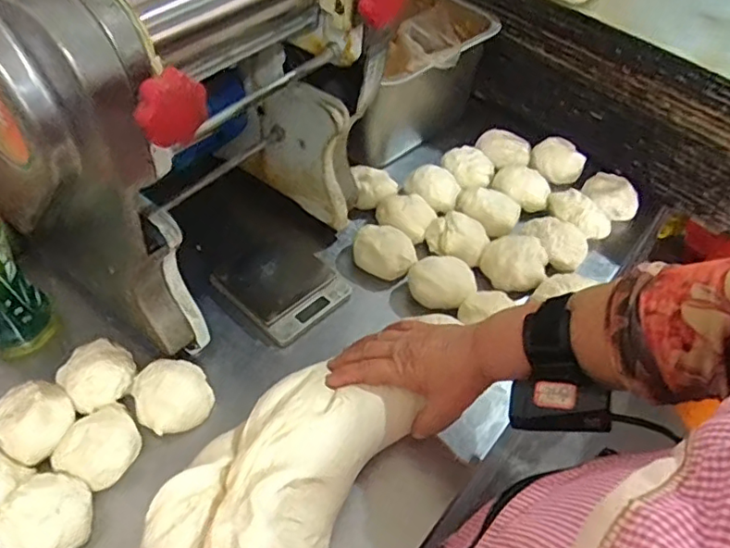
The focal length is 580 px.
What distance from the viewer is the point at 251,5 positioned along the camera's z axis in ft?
1.586

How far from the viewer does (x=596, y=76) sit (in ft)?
2.511

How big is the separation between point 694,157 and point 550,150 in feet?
0.571

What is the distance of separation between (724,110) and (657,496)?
1.973 feet

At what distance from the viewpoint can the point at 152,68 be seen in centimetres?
35.2

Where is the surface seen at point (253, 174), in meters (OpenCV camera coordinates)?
(-0.141, -0.125, 0.731)

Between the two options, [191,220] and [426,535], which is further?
[191,220]

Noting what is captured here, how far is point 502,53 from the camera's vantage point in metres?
0.837

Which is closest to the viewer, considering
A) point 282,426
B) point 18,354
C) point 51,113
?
point 51,113

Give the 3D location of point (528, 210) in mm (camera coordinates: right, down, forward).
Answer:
(211, -82, 749)

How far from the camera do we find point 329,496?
0.455 metres

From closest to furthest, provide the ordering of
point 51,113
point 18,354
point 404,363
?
point 51,113
point 404,363
point 18,354

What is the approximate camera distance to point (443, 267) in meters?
0.636

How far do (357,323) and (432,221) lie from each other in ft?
0.526

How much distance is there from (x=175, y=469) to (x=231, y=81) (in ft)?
1.319

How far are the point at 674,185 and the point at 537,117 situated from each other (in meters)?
0.216

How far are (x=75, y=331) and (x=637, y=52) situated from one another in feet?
2.392

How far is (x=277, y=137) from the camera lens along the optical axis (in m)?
0.647

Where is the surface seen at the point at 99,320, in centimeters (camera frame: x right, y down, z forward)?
(-29.1, 5.1, 63.7)

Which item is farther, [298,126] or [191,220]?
[191,220]

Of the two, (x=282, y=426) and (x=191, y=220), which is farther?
(x=191, y=220)

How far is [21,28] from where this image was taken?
0.332 meters

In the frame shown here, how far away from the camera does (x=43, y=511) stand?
450 millimetres
